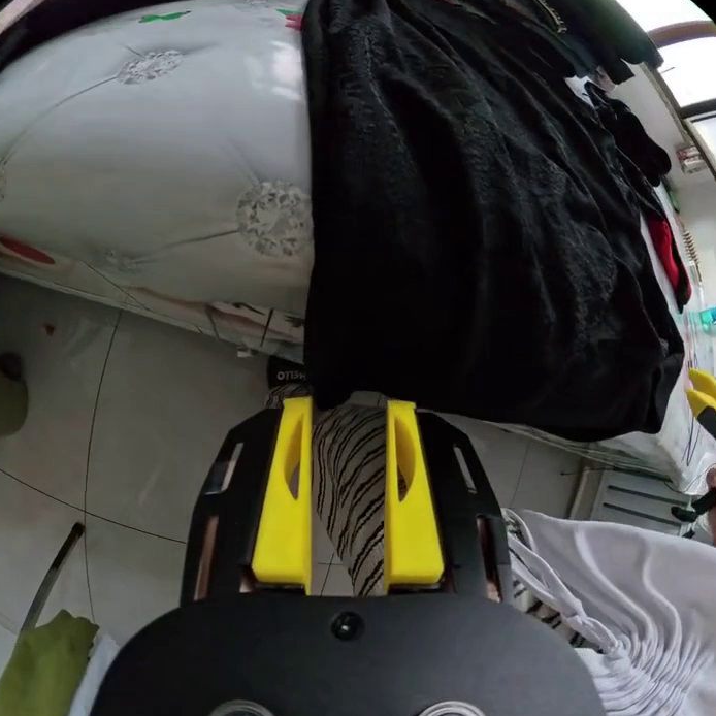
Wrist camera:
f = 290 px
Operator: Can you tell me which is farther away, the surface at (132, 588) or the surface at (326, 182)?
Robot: It would be the surface at (132, 588).
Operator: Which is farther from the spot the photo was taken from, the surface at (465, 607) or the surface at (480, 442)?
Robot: The surface at (480, 442) is deeper.
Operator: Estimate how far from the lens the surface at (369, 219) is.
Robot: Close to 4.5 inches.
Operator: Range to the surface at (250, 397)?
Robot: The surface at (250, 397) sits about 31.3 inches away.
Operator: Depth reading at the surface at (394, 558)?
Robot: 2.3 inches.
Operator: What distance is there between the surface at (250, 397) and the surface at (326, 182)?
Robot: 30.4 inches or so.
